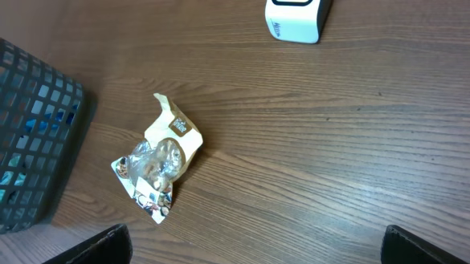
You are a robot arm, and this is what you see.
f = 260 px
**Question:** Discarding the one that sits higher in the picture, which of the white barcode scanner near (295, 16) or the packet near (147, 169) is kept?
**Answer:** the packet

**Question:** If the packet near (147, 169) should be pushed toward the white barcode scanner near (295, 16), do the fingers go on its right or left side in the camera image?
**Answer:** left

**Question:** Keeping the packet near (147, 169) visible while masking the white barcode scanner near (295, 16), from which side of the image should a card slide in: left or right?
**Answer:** right

